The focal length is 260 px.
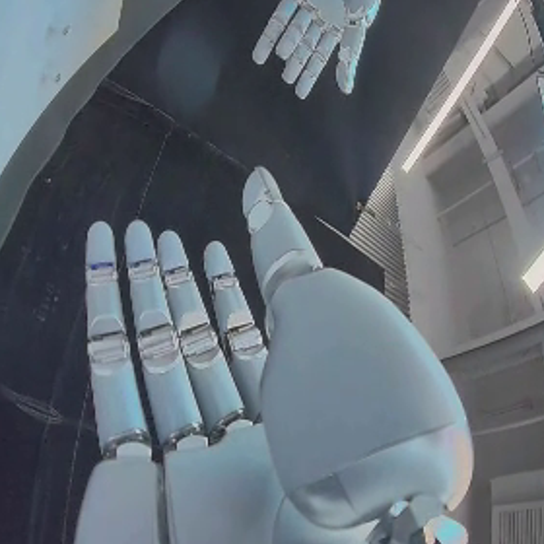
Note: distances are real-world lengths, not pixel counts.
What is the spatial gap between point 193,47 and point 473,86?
3151mm

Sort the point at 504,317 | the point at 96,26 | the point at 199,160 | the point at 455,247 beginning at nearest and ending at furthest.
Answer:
the point at 96,26 → the point at 199,160 → the point at 504,317 → the point at 455,247

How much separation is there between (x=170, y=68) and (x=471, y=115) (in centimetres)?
278.2

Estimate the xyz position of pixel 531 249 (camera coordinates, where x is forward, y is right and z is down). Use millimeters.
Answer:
(1287, 1838, -116)

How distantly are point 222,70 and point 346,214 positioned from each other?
77.5 cm

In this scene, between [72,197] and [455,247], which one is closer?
[72,197]

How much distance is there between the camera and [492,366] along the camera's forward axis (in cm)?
141.2

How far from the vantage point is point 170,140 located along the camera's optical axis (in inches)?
31.06

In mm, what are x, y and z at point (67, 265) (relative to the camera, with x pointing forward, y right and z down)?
(603, -563, -11)

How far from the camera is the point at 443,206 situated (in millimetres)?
2489

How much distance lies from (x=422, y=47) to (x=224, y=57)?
921mm

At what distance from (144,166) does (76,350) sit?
1.563ft

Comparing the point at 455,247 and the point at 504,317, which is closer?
the point at 504,317

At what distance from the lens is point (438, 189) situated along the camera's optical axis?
2.55m

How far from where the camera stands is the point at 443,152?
94.41 inches

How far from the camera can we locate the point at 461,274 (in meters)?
2.24

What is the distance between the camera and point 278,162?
3.488ft

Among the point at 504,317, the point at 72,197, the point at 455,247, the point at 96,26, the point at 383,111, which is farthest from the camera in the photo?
the point at 455,247

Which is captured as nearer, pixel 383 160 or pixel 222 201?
pixel 222 201

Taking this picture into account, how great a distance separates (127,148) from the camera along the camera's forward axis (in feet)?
2.33

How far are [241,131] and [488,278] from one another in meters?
2.47

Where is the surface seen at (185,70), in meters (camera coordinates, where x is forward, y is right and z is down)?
(0.820, -0.325, -0.576)

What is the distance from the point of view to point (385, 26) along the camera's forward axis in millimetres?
873
